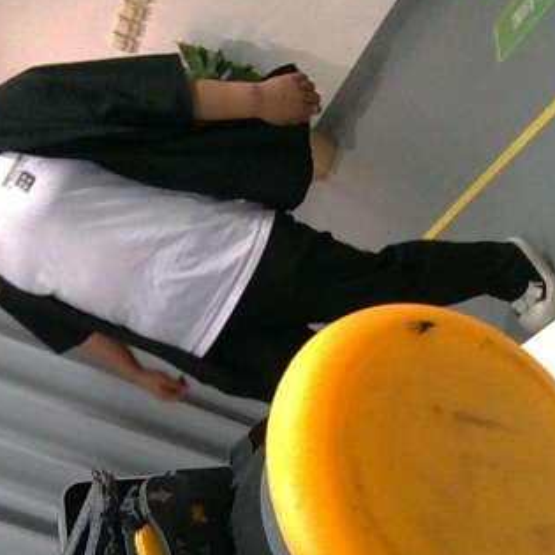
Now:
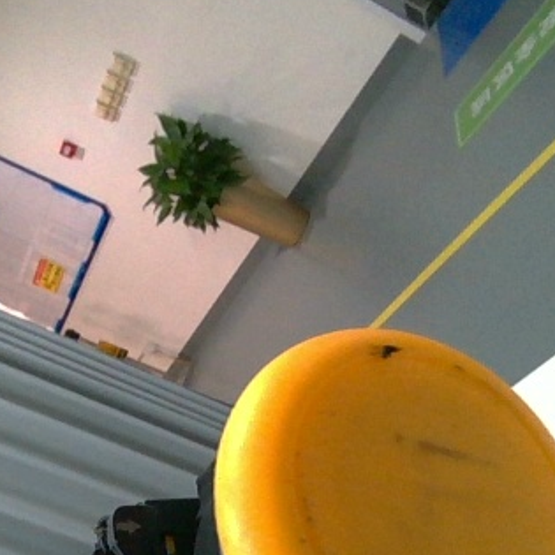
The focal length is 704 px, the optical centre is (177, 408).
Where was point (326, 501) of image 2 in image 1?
moved
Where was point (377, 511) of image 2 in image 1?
moved
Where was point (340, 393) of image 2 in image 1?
moved
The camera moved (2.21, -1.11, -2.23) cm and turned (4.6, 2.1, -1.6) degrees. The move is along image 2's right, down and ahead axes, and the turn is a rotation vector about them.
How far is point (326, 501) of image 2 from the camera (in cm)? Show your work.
Same point in image 1: it moved, so can't triangulate
Depth by eye ≈ 6.1 cm
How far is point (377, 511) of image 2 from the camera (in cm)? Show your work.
Same point in image 1: it moved, so can't triangulate
Depth by eye ≈ 6.2 cm
